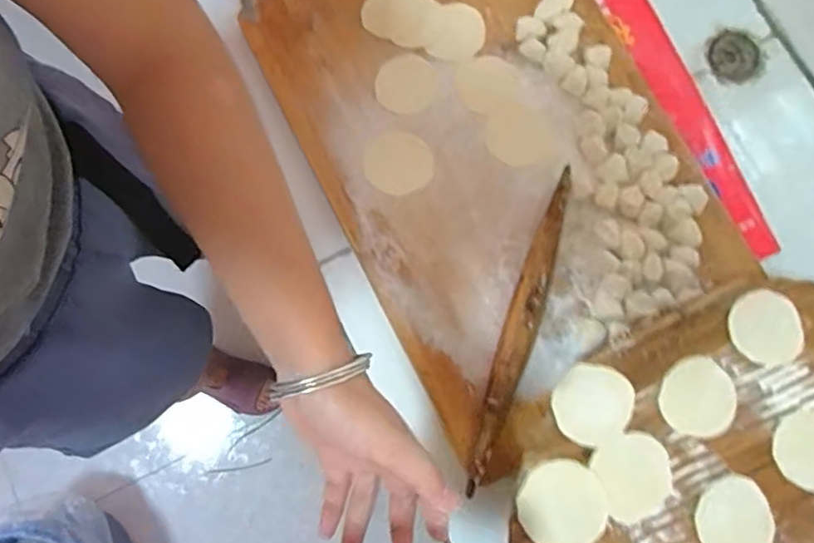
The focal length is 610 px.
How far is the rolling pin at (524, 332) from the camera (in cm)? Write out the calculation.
Edges: (570, 170), (468, 497)
Physical size ≈ 33.8 cm
Apparent size = sqrt((570 - 468)^2 + (497 - 170)^2) = 343 px
Depth = focal length * physical size / apparent size = 610 * 33.8 / 343 = 60.1 cm
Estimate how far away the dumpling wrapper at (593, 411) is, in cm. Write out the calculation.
Edges: (591, 363), (591, 450)
Physical size ≈ 7.2 cm
Apparent size = 450 - 363 = 87 px
Depth = focal length * physical size / apparent size = 610 * 7.2 / 87 = 50.5 cm
